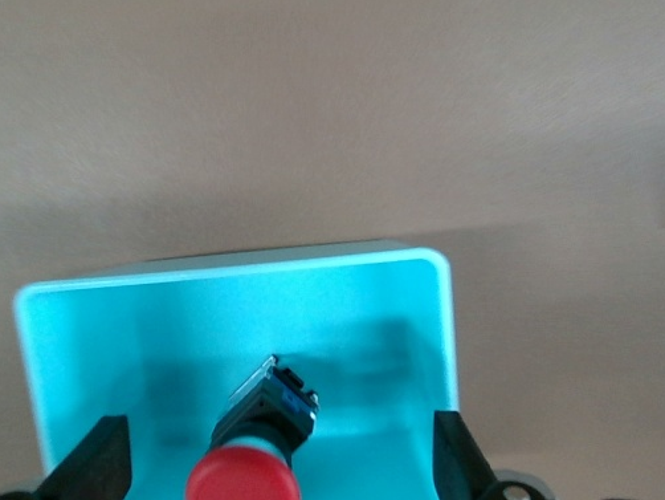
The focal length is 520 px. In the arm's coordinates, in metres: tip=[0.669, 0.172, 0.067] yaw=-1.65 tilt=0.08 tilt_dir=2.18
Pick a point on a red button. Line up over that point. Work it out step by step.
Red button: at (243, 494)
Going straight down, the gripper lands at: (305, 341)
Error right in the picture ≈ -0.014 m
Error up in the picture ≈ -0.023 m
Picture right, in the arm's axes = (cos(yaw), sin(yaw)) = (cos(-1.65), sin(-1.65)) = (-0.079, -0.997)
Picture up, in the arm's axes = (-sin(yaw), cos(yaw)) = (0.997, -0.079)
Move = error right × picture right + error up × picture up = -0.014 × (-0.079, -0.997) + (-0.023) × (0.997, -0.079) = (-0.022, 0.016) m
New position = tip + move = (0.669, 0.172) + (-0.022, 0.016) = (0.647, 0.188) m
Distance to move = √((-0.022)² + 0.016²) = 0.027 m
Lined up to begin with (within 0.02 m)? 0.027 ≥ 0.02, so no
